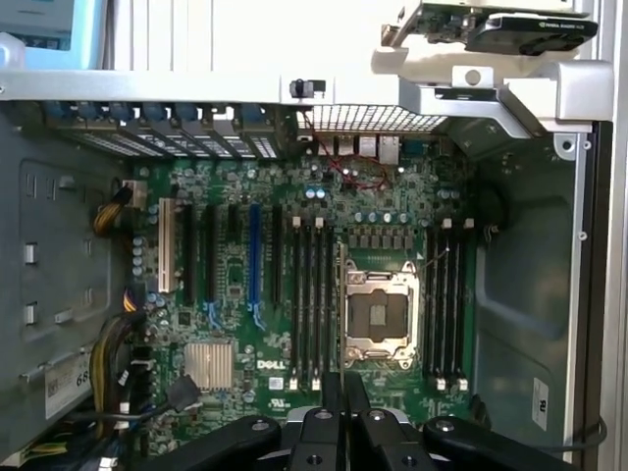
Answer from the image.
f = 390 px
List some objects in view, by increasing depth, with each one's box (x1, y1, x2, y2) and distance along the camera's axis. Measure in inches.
1. metal computer case: [0, 63, 612, 443], 9.1 in
2. black power connector: [166, 375, 201, 412], 12.2 in
3. light blue plastic box: [0, 0, 107, 70], 13.5 in
4. silver CPU socket: [344, 259, 420, 369], 14.4 in
5. green computer motherboard: [132, 140, 474, 455], 14.4 in

